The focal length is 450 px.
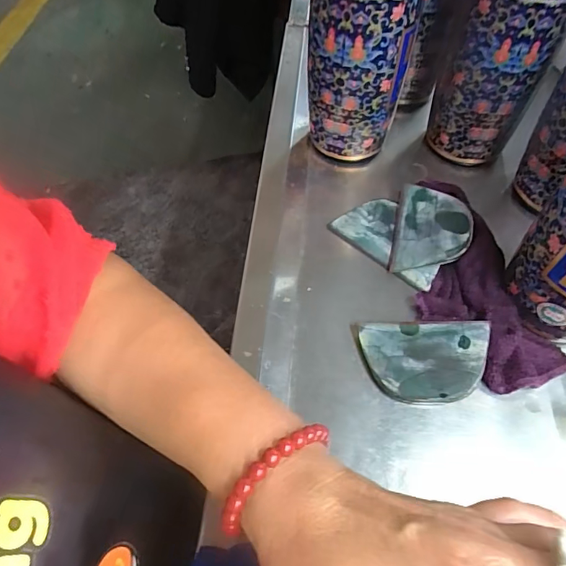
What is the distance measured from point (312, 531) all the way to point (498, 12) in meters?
0.35

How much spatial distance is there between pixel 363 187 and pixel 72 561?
0.36 meters

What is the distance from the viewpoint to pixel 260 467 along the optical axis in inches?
7.28

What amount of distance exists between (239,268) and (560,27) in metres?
0.84

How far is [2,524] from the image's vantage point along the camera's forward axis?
18.1 centimetres

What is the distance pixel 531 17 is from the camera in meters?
0.30

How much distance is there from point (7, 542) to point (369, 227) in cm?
30.2

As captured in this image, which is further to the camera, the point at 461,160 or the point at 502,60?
the point at 461,160

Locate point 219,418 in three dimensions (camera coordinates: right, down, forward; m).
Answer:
(-0.029, 0.062, 0.208)

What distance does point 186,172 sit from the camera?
125.5cm

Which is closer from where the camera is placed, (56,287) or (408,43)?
(56,287)

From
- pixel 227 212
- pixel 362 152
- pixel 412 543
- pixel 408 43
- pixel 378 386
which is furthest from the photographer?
pixel 227 212

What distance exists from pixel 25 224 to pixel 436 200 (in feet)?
0.97

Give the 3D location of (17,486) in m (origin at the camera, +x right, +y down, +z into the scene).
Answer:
(-0.109, 0.083, 0.190)

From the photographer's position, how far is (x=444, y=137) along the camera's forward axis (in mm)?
406

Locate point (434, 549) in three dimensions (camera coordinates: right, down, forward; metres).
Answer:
(0.051, 0.089, 0.151)

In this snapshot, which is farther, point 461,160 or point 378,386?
point 461,160

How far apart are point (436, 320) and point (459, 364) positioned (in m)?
0.04

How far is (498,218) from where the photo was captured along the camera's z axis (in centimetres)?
41.1

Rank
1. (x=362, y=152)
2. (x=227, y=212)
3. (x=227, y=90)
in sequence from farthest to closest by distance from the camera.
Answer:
(x=227, y=90) → (x=227, y=212) → (x=362, y=152)

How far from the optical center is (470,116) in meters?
0.37

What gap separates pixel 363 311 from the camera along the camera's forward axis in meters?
0.34

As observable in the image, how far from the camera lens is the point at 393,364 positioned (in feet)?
1.00
